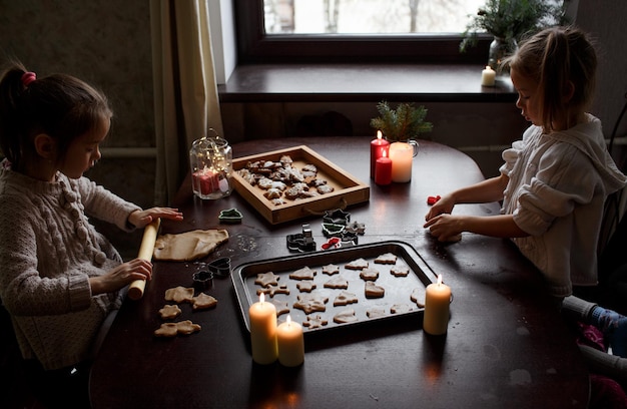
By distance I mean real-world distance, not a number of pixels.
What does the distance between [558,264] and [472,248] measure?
214 mm

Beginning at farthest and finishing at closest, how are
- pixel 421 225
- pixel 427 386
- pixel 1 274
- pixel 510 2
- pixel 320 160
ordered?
1. pixel 510 2
2. pixel 320 160
3. pixel 421 225
4. pixel 1 274
5. pixel 427 386

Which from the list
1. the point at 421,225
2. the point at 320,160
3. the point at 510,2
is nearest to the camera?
the point at 421,225

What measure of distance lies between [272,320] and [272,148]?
1.11m

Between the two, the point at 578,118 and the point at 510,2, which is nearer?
the point at 578,118

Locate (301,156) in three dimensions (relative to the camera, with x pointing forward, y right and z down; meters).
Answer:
(2.06, -0.04, -0.17)

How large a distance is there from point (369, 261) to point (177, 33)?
1.19 m

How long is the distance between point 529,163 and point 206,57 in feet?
4.17

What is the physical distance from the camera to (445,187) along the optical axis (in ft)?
6.01

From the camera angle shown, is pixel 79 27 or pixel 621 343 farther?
pixel 79 27

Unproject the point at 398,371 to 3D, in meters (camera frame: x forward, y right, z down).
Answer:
(1.11, 0.16, 0.32)

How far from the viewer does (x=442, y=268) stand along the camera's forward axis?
1440mm

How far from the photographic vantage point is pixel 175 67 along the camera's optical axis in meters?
2.23

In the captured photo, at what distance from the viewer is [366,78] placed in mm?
2555

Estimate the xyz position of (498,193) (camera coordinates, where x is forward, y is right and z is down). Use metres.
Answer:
(1.74, 0.55, -0.03)

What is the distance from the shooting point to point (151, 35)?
7.28 ft

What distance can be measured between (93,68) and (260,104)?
0.70 m

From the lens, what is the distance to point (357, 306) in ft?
4.31

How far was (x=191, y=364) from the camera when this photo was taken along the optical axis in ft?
3.75

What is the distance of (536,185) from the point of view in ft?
4.73

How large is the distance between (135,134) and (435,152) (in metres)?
1.30

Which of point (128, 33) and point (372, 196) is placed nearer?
point (372, 196)

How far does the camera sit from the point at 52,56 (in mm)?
2381
